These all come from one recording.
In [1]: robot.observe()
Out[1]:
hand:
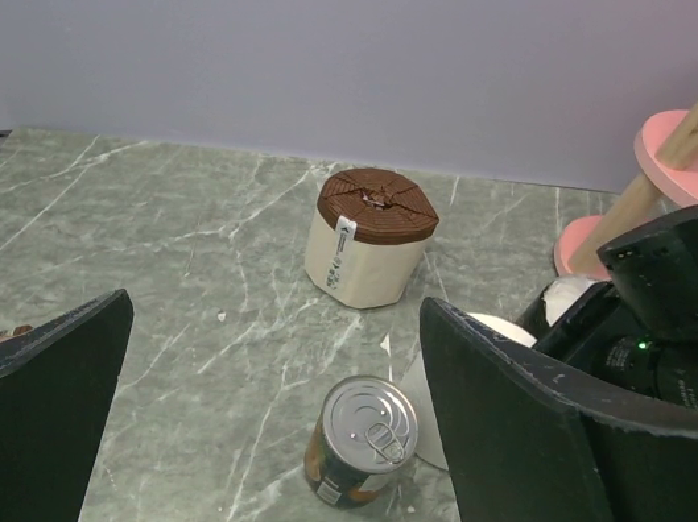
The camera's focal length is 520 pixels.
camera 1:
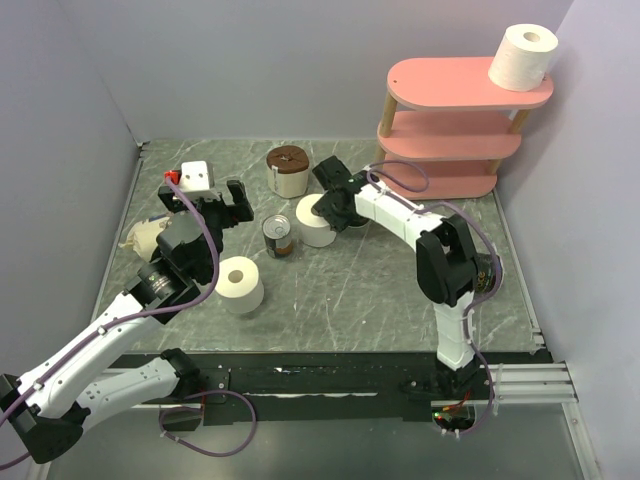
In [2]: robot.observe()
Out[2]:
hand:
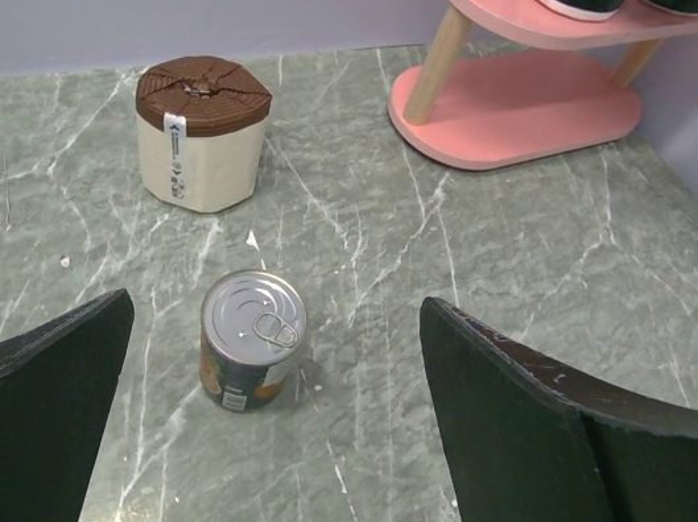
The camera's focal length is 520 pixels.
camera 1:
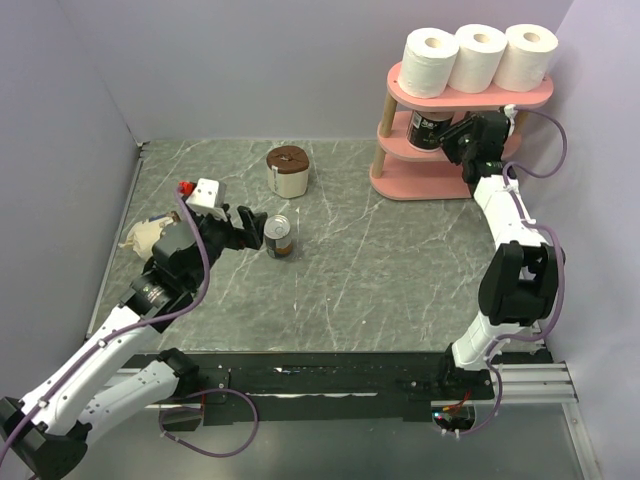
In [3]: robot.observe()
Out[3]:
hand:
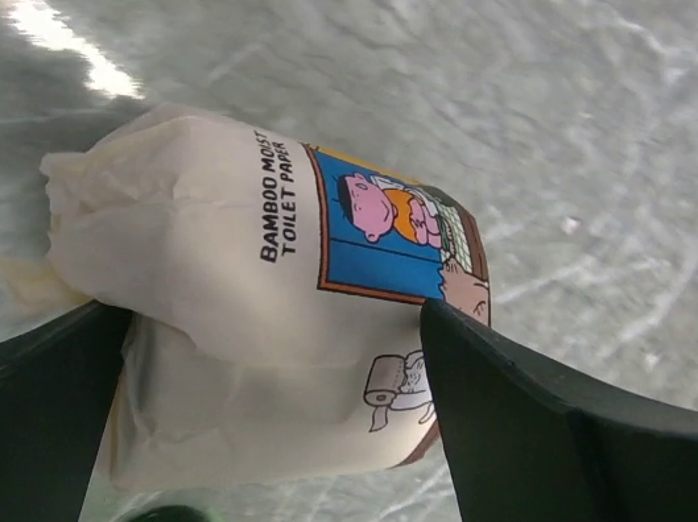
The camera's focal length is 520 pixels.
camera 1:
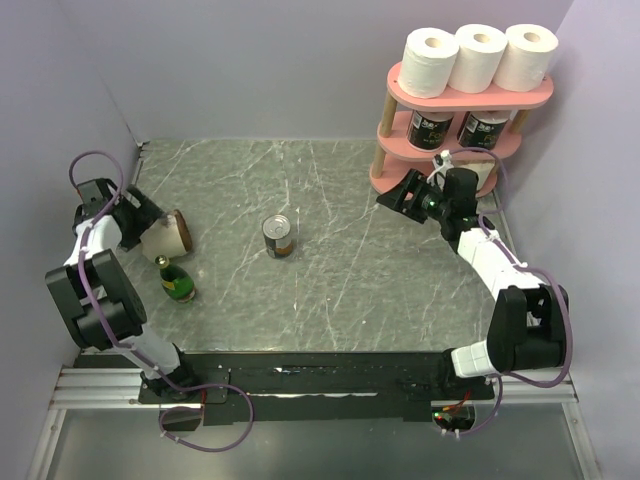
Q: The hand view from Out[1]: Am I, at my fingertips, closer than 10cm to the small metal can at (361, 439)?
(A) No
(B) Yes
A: A
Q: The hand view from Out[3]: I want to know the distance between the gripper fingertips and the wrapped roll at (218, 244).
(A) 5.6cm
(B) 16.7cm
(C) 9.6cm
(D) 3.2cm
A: D
